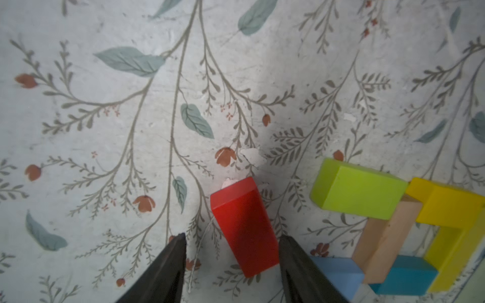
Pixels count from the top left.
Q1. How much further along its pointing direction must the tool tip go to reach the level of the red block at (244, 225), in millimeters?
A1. 11 mm more.

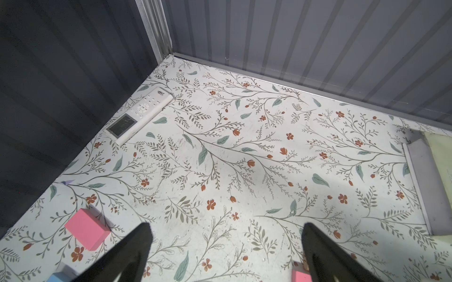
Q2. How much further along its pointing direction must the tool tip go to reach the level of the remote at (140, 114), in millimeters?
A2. 271 mm more.

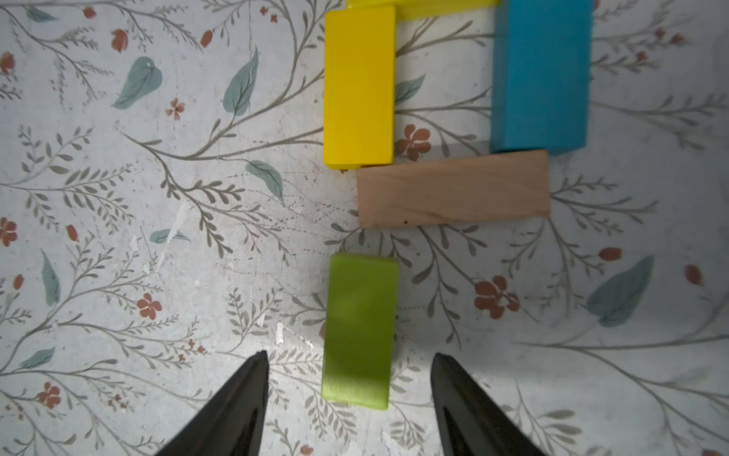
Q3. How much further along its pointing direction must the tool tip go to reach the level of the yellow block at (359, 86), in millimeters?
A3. 57 mm more.

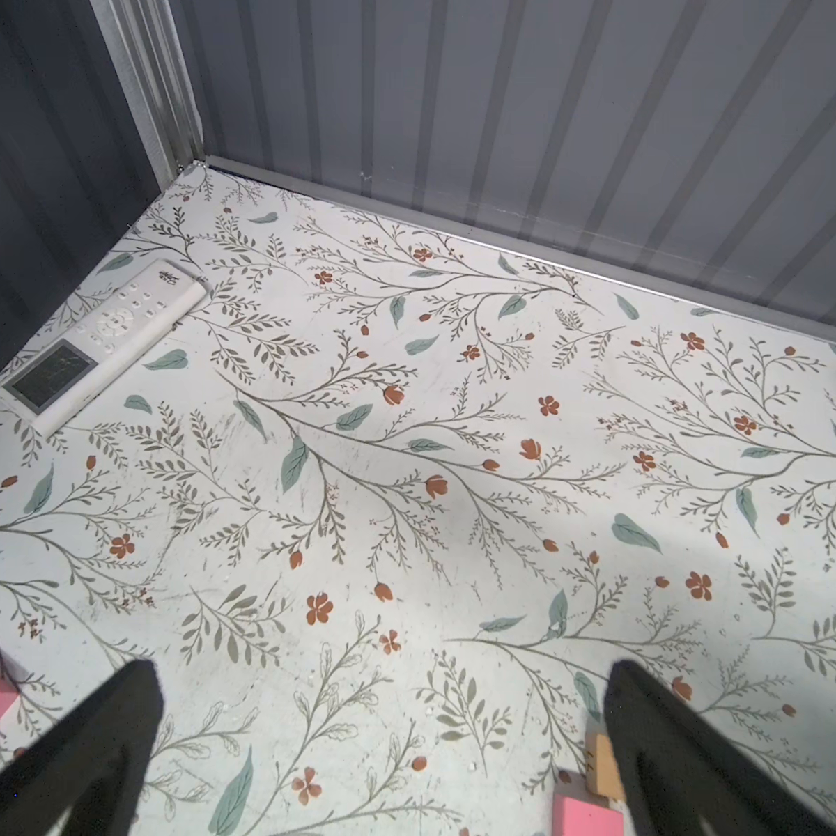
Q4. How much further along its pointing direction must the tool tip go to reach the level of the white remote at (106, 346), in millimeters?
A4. 265 mm more.

